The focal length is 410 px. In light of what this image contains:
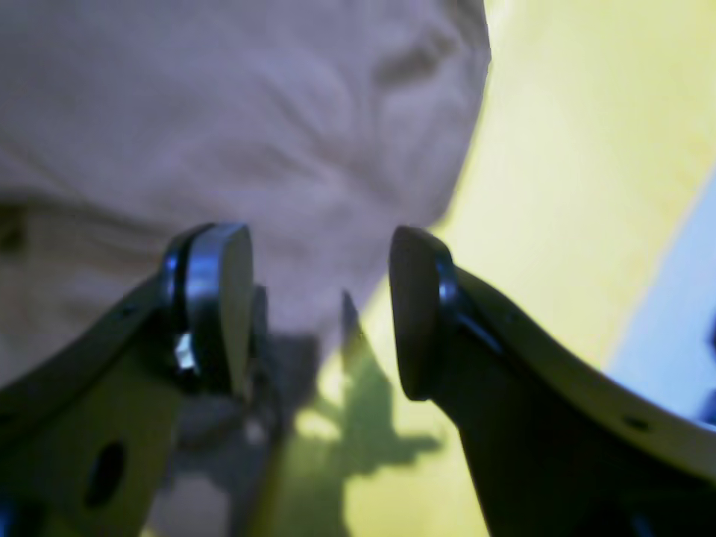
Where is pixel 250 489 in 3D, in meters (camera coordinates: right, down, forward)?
(-0.062, 0.128, 0.231)

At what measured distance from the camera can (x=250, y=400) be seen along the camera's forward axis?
0.226 meters

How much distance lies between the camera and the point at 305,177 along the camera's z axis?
22.5 cm

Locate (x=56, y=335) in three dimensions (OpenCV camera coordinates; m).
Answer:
(-0.150, 0.033, 0.188)

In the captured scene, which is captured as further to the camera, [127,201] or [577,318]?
[577,318]

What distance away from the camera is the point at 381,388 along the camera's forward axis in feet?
0.835

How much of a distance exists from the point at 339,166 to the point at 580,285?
19.2cm

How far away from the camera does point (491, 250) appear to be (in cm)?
27.4

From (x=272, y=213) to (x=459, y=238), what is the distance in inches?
4.66

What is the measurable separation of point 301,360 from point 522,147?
0.634 ft

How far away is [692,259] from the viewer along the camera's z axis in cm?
34.1

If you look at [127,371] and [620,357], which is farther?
[620,357]

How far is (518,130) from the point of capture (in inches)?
10.66

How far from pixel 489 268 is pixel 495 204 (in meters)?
0.041

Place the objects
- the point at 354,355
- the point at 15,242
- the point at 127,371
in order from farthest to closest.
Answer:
the point at 354,355 → the point at 15,242 → the point at 127,371

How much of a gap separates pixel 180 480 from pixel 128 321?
186 mm

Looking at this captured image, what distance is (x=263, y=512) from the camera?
0.235m

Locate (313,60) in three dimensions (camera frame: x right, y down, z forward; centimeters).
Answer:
(-2.4, -11.2, 21.9)

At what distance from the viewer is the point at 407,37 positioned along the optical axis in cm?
23.6

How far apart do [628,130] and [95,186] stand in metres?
0.338

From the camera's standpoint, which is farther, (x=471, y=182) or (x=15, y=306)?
(x=471, y=182)

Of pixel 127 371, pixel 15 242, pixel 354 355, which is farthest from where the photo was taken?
pixel 354 355

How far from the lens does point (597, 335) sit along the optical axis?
12.28 inches
